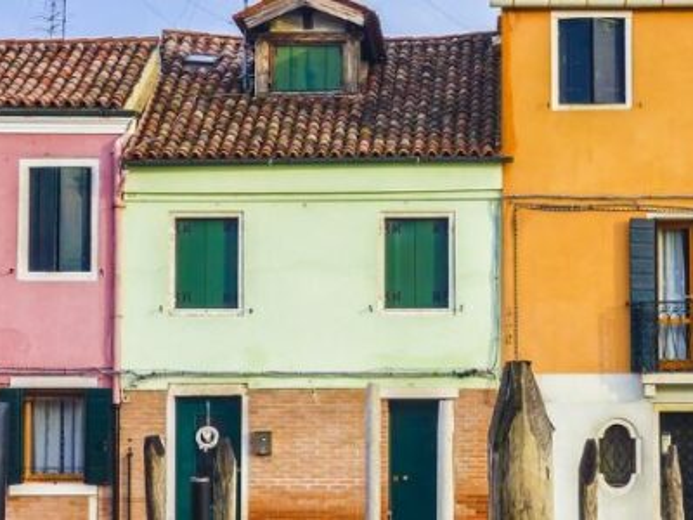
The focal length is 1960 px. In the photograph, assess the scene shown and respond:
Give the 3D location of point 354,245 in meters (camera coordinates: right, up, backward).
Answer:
(0.08, 0.16, -21.09)

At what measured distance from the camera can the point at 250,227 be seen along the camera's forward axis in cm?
2122

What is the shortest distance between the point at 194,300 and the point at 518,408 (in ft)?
31.3

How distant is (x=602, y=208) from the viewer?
20836 millimetres

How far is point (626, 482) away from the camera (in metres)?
20.7

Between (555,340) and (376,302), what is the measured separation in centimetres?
195

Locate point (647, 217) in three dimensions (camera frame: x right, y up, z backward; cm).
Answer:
(320, 45, -2077)

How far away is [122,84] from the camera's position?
21671 millimetres

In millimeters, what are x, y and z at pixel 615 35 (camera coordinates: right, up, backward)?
(2900, 2419, -21013)

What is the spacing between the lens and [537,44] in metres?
21.0

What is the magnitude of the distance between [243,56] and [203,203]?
2424 mm

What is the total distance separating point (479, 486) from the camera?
68.2 ft

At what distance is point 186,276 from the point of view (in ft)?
70.0

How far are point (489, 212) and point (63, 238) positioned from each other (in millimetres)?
4609

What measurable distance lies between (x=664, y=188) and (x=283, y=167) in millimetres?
4086

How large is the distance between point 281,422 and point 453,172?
127 inches

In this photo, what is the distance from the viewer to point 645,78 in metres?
20.9

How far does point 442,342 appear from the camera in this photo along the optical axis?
20915mm
